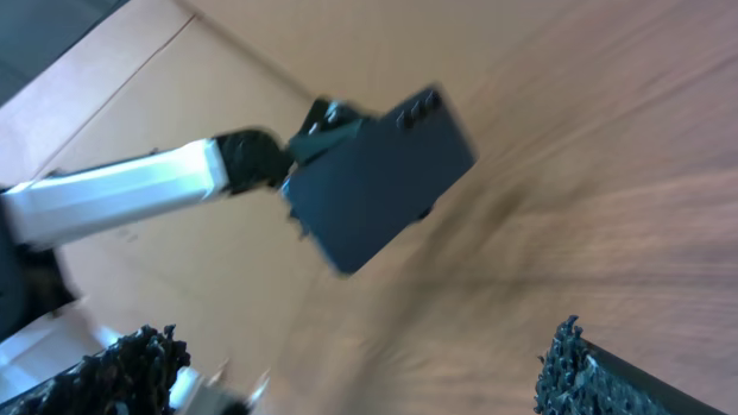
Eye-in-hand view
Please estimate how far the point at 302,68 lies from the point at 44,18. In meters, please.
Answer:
1.196 m
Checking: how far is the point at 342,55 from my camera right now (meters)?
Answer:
0.881 m
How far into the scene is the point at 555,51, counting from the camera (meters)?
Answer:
0.528 m
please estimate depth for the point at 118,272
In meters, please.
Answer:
0.875 m
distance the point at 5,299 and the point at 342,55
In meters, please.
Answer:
0.753 m
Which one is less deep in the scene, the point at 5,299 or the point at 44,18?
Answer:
the point at 5,299
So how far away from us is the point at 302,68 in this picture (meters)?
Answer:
0.988 m
